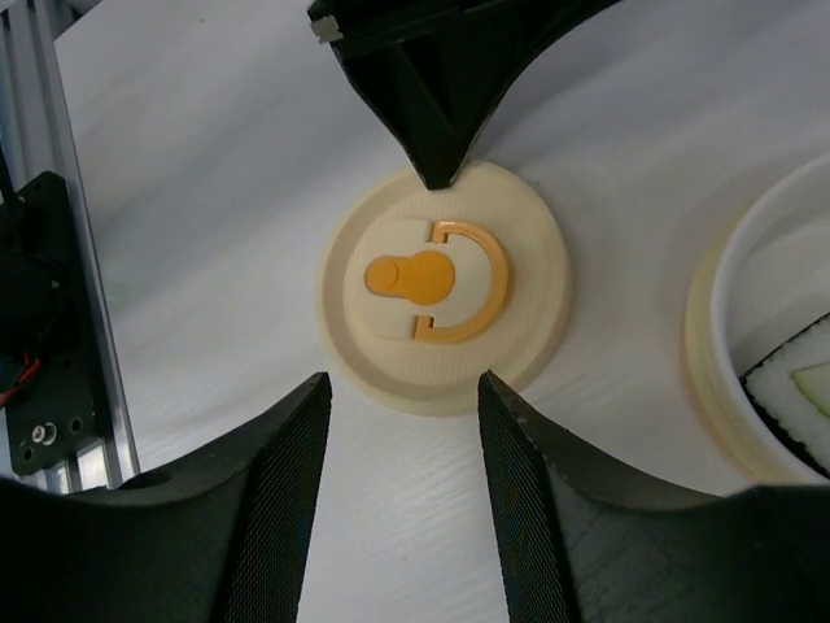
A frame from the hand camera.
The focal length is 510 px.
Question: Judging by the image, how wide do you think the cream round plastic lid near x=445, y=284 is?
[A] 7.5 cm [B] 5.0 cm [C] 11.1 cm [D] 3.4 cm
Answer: C

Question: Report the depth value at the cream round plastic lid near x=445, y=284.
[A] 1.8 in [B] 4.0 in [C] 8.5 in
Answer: C

